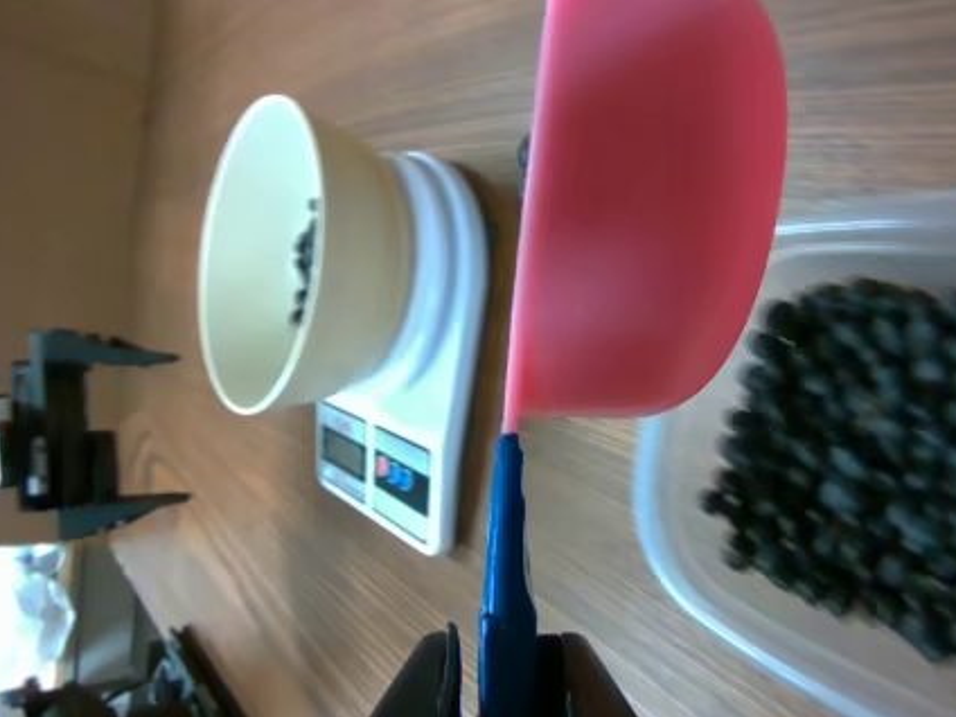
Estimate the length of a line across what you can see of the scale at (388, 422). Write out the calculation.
Physical span: about 21.8 cm
Edges: (379, 523), (427, 155)
Span in pixels = sqrt((427 - 379)^2 + (523 - 155)^2) = 371 px
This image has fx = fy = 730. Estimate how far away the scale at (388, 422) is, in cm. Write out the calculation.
Distance from the camera = focal length * physical span / span in pixels = 730 * 21.8 / 371 = 42.9 cm
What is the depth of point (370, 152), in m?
0.380
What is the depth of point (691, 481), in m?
0.222
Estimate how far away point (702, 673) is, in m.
0.287
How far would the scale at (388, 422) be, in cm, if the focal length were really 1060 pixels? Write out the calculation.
Distance from the camera = focal length * physical span / span in pixels = 1060 * 21.8 / 371 = 62.3 cm
